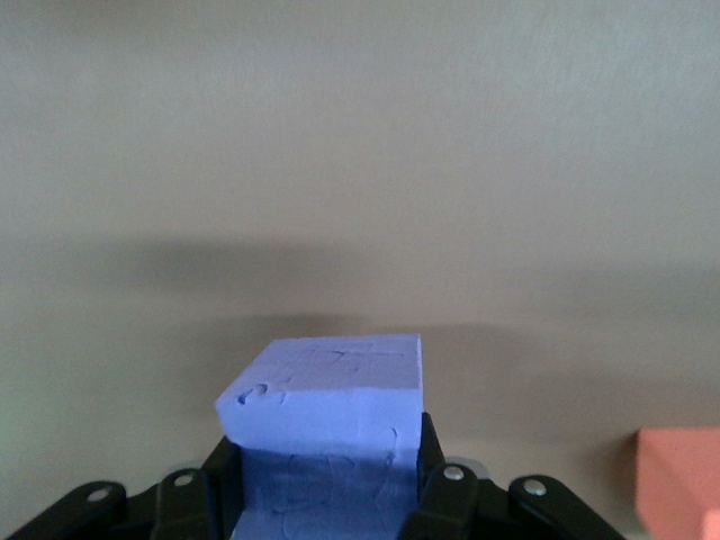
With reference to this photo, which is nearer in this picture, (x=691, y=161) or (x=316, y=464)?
(x=316, y=464)

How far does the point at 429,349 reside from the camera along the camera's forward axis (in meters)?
0.254

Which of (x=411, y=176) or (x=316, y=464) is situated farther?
(x=411, y=176)

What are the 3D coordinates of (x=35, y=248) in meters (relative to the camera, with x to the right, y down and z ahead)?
(-0.198, -0.014, 0.261)

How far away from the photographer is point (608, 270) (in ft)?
0.771

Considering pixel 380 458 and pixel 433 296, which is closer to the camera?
pixel 380 458

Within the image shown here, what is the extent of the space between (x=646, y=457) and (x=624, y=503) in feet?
0.132

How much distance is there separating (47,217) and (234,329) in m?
0.129

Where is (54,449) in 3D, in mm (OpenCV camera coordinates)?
(-213, 123, 298)

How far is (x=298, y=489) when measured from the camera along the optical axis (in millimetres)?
125

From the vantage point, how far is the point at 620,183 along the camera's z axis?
22.4 cm

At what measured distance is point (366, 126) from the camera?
9.00 inches

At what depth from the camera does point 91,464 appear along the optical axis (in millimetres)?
297

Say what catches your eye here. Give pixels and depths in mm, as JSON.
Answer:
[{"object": "purple block", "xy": [327, 432], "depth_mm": 123}]

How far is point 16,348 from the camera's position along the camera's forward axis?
0.281 metres

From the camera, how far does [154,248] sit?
252mm

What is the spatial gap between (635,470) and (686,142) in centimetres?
18.6

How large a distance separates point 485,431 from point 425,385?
0.151 ft
